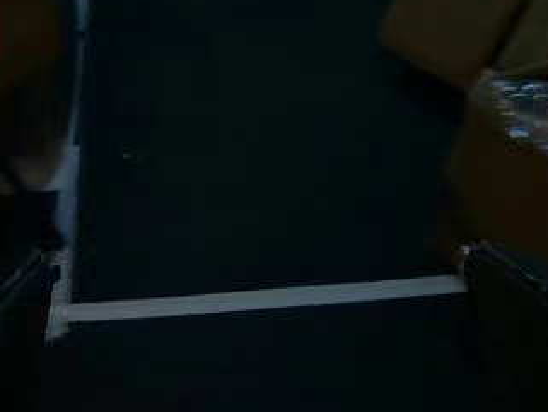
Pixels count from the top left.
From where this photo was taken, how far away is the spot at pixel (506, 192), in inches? 37.4
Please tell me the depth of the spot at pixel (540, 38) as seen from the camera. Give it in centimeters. 125.8
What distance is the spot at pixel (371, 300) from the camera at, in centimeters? 108.8
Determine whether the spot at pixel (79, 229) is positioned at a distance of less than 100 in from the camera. Yes
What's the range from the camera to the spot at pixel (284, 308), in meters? 1.065
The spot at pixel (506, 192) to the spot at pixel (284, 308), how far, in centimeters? 35.4
